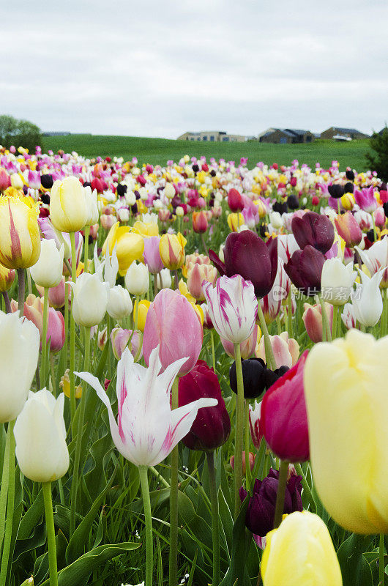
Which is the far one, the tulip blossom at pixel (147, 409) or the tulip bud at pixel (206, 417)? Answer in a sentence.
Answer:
Between the tulip blossom at pixel (147, 409) and the tulip bud at pixel (206, 417), the more distant from the lens is the tulip bud.
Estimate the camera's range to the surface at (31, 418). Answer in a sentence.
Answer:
The photo places the surface at (31, 418) at a depth of 21.9in.
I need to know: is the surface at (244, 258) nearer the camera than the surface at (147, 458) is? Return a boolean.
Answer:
false
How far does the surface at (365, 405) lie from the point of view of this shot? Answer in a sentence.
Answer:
As far as I can tell, the surface at (365, 405) is 16.6in from the camera.
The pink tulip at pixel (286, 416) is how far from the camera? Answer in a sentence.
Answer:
Looking through the camera, the pink tulip at pixel (286, 416) is about 22.4in away.
